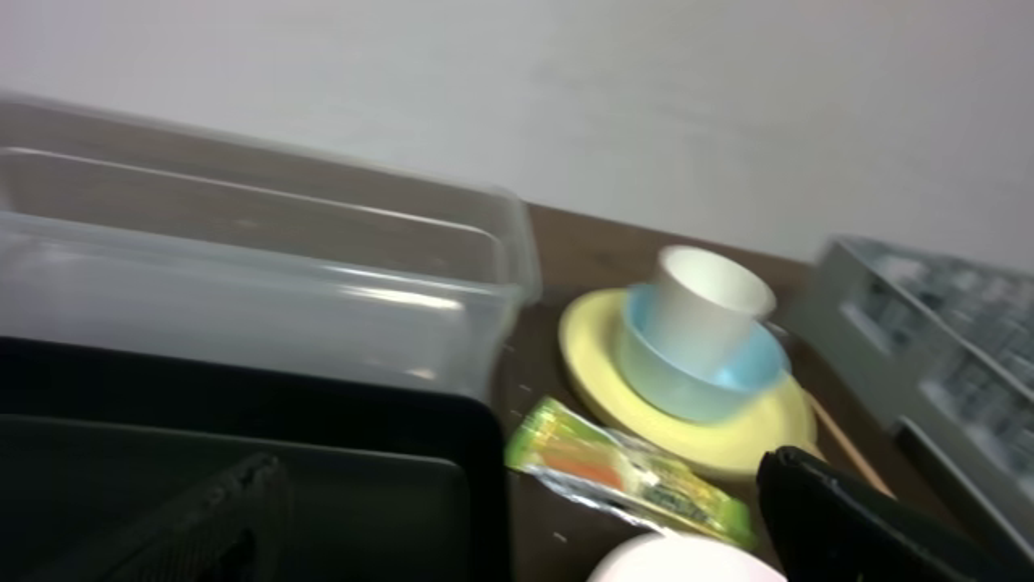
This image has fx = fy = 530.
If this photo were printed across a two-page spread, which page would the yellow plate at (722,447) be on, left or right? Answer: right
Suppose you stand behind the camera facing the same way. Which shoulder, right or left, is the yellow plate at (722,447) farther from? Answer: left
